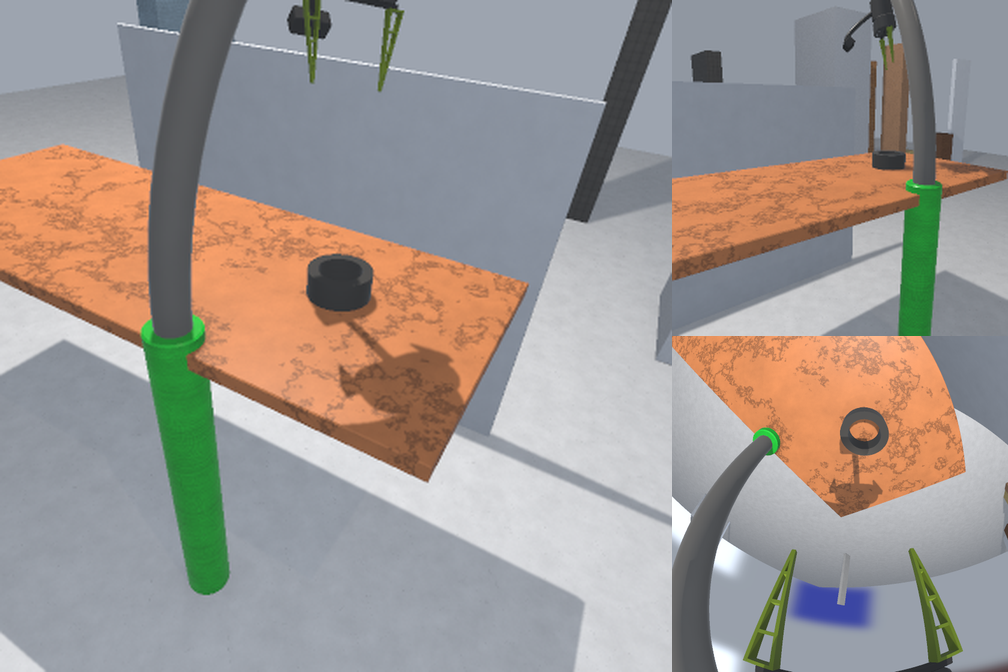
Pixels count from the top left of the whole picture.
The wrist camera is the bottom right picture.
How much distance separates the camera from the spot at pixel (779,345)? Roughly 190 mm from the viewpoint.
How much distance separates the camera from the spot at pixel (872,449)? Roughly 342 mm from the viewpoint.
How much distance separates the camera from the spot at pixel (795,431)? Roughly 373 mm from the viewpoint.
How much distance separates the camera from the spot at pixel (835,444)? Roughly 394 mm from the viewpoint.
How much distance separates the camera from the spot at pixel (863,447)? Roughly 349 mm from the viewpoint.
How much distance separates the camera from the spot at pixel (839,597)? Roughly 1978 mm from the viewpoint.
